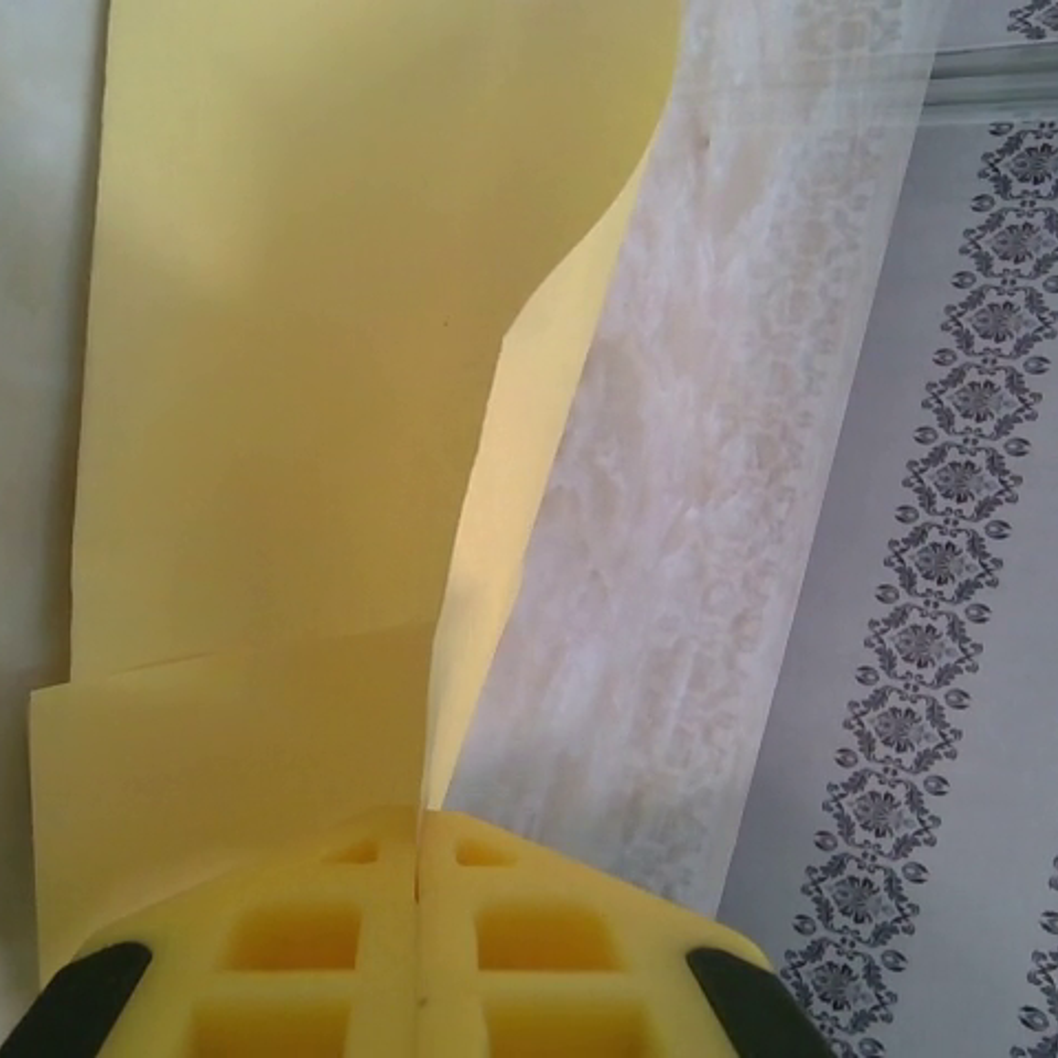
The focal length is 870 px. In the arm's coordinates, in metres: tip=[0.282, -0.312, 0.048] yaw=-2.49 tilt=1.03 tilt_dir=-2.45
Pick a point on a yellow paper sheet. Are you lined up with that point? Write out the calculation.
Yellow paper sheet: pixel (349, 188)
Going straight down, the gripper lands at: (242, 772)
Error right in the picture ≈ 0.030 m
Error up in the picture ≈ 0.065 m
Picture right, in the arm's axes = (cos(yaw), sin(yaw)) = (cos(-2.49), sin(-2.49)) = (-0.795, -0.606)
Picture up, in the arm's axes = (-sin(yaw), cos(yaw)) = (0.606, -0.795)
Move = error right × picture right + error up × picture up = 0.030 × (-0.795, -0.606) + 0.065 × (0.606, -0.795) = (0.016, -0.070) m
Target = tip + move = (0.282, -0.312) + (0.016, -0.070) = (0.298, -0.382) m
Length of the move = √(0.016² + (-0.070)²) = 0.072 m
Lined up (within 0.02 m)? 0.072 ≥ 0.02, so no
